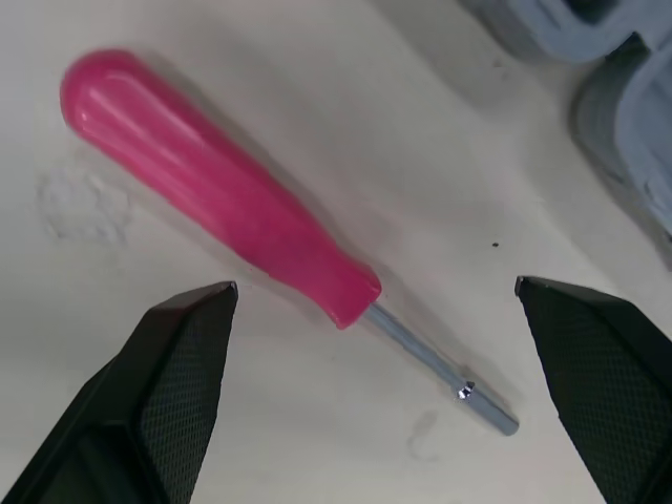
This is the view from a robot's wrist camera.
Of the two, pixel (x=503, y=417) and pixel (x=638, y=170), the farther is pixel (x=503, y=417).
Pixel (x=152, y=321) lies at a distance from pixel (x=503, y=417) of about 13.5 cm.
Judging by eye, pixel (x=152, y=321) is 7.2 cm from the camera.
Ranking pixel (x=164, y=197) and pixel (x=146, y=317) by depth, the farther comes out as pixel (x=164, y=197).
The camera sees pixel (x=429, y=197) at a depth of 11.5 cm.
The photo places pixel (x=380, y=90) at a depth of 10.1 cm.
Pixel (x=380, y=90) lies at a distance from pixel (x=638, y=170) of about 7.5 cm.
